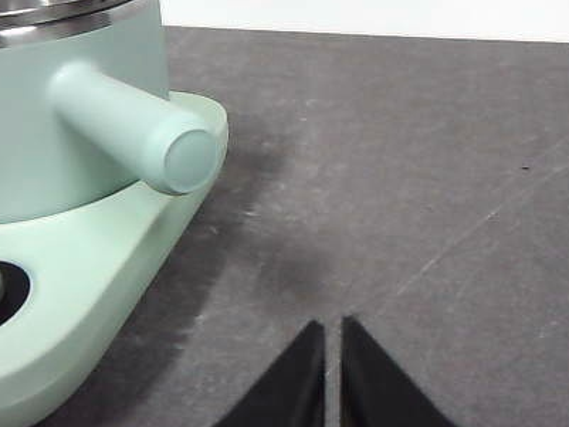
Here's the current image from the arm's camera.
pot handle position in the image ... (134, 125)
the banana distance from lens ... not in this picture
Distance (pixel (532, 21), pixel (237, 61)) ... 317 millimetres
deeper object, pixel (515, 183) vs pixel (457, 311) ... pixel (515, 183)
